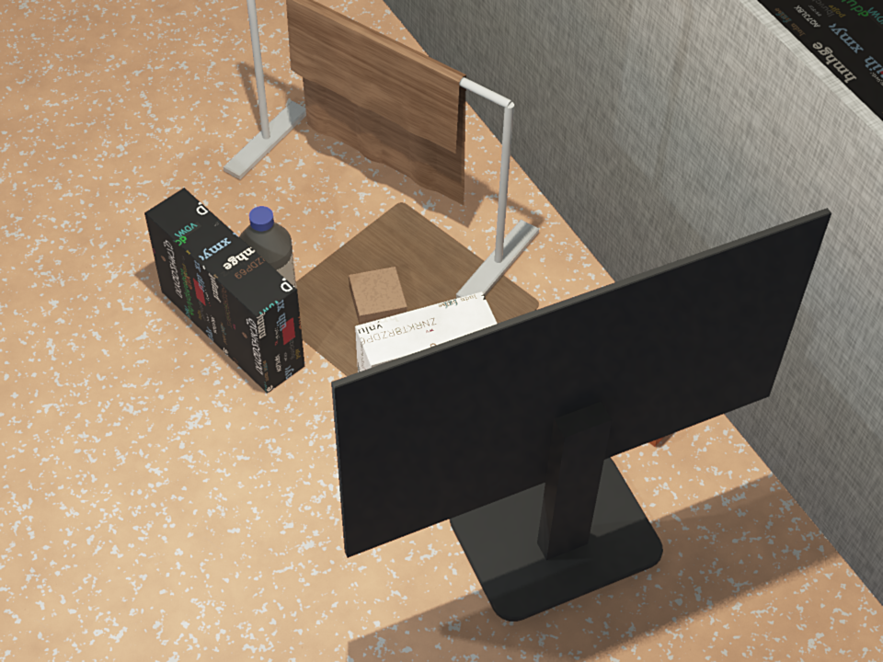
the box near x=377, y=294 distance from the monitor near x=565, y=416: 48 centimeters
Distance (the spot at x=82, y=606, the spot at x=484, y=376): 61 centimeters
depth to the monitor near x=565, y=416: 157 centimeters
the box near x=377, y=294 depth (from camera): 198 centimeters
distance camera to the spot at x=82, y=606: 174 centimeters
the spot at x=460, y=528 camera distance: 180 centimeters
